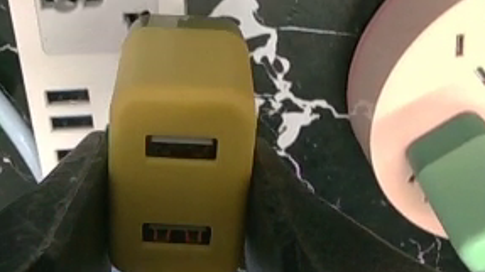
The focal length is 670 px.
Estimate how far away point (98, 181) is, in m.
0.118
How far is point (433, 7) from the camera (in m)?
0.194
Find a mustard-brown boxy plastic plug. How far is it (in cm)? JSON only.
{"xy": [178, 139], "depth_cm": 11.5}
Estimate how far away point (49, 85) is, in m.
0.195
